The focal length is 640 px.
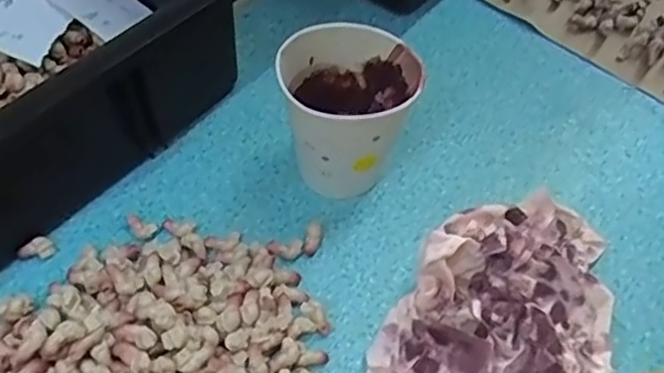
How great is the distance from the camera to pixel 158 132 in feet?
1.216

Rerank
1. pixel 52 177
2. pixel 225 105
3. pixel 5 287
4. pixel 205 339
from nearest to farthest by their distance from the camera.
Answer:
pixel 205 339
pixel 5 287
pixel 52 177
pixel 225 105

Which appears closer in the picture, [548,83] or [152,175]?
[152,175]

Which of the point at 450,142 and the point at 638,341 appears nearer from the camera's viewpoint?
the point at 638,341

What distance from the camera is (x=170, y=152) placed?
393 millimetres

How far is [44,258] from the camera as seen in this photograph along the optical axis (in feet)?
1.145

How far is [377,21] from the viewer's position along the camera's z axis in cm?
46.3

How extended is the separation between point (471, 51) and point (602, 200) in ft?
0.460

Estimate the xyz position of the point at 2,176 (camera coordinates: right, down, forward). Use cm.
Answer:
(-18.8, -0.6, 36.4)

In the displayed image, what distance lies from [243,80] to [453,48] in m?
0.152

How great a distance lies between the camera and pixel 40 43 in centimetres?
38.9

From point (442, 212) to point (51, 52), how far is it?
262 millimetres

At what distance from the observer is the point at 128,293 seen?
0.314 meters

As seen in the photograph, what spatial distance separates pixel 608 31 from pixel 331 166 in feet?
0.837

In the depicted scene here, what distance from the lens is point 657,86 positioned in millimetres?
444

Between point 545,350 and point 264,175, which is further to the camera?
point 264,175

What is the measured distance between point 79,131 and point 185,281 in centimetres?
12.6

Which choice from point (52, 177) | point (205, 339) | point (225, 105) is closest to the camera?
point (205, 339)

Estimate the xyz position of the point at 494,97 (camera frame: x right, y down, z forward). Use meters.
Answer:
(0.109, -0.060, 0.431)

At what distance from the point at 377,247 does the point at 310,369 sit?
0.263 feet

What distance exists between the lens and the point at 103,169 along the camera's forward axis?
38.8 centimetres

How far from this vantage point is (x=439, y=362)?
322mm

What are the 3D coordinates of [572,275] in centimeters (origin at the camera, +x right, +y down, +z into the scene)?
(13.1, 4.9, 35.0)
